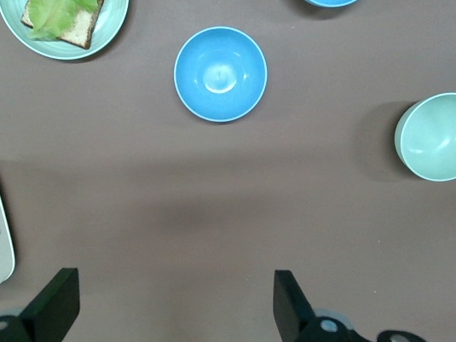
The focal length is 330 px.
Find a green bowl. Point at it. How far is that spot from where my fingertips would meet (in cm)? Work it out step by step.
Where the fingertips would meet: at (177, 277), depth ≈ 16.4 cm
Green bowl: at (435, 137), depth ≈ 52.7 cm
Ahead = object depth - fingertip depth = 52.7 - 16.4 = 36.3 cm
Right of the fingertips ≈ 39.1 cm
Down from the fingertips ≈ -8.5 cm
Total distance = √(ahead² + right² + down²) = √(36.3² + 39.1² + (-8.5)²) = 54.0 cm
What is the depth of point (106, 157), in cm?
54.9
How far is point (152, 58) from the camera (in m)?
0.518
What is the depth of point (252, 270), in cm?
58.2
